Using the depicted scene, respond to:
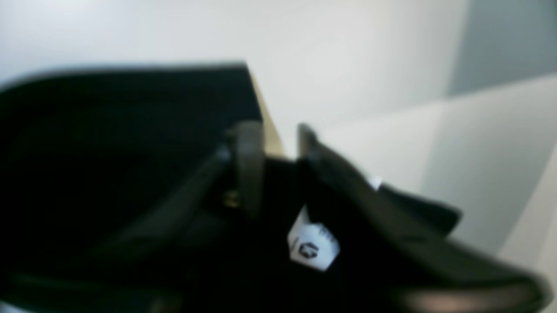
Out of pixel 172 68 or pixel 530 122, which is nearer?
pixel 172 68

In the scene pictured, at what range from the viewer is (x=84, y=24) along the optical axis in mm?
136

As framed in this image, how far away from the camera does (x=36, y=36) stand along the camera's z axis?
13.2 cm

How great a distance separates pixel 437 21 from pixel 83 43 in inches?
9.26

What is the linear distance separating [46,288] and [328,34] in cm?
17.6

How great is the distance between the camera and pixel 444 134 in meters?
0.178

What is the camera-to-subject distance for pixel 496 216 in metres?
0.190

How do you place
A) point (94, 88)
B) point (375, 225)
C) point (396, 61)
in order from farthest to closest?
point (396, 61) > point (94, 88) > point (375, 225)

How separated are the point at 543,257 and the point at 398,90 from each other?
19.9 cm

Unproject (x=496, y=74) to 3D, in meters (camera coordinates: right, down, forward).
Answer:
(0.170, -0.065, 0.184)

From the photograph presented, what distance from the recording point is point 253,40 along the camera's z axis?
152 mm

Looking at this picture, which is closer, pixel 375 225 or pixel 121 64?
pixel 375 225

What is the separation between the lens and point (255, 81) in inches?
6.04

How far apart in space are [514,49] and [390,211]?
0.222 m

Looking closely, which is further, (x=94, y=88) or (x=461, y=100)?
(x=461, y=100)

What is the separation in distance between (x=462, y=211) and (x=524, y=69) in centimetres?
12.6

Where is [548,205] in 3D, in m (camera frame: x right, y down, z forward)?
(0.229, 0.041, 0.199)

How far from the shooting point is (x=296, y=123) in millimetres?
159

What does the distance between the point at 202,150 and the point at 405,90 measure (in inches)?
5.75

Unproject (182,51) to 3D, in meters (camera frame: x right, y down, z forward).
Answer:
(-0.059, -0.064, 0.145)

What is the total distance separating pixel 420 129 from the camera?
0.174m

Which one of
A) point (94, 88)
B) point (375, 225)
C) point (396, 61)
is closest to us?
point (375, 225)

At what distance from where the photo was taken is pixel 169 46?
0.144 m
